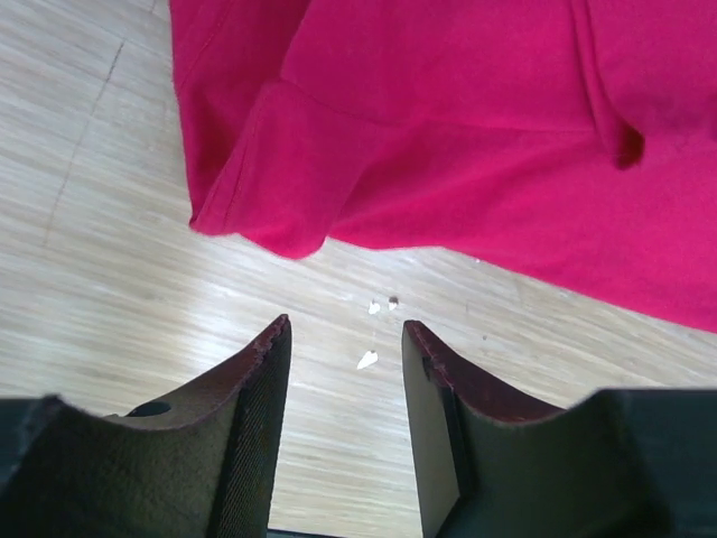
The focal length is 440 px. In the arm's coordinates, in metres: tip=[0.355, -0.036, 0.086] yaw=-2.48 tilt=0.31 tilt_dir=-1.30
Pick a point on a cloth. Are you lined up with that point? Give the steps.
Cloth: pixel (531, 137)
Going straight down, the gripper lands at: (335, 243)
Error right in the image ≈ 0.079 m
Error up in the image ≈ 0.046 m
Image right, in the arm's axes = (cos(yaw), sin(yaw)) = (cos(-2.48), sin(-2.48)) = (-0.789, -0.614)
Image up, in the arm's axes = (-sin(yaw), cos(yaw)) = (0.614, -0.789)
Move = error right × image right + error up × image up = 0.079 × (-0.789, -0.614) + 0.046 × (0.614, -0.789) = (-0.034, -0.085) m
Goal = tip + move = (0.355, -0.036) + (-0.034, -0.085) = (0.321, -0.121) m
Length of the move = √((-0.034)² + (-0.085)²) = 0.092 m
Lined up (within 0.02 m)? 0.092 ≥ 0.02, so no
